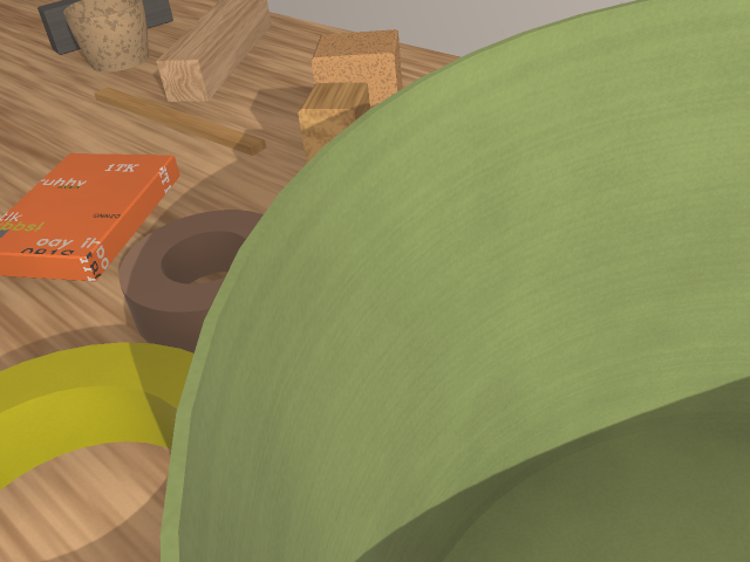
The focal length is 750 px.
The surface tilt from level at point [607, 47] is 90 degrees.
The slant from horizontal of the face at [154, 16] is 90 degrees.
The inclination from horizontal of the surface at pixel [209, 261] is 90 degrees.
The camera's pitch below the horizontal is 37 degrees.
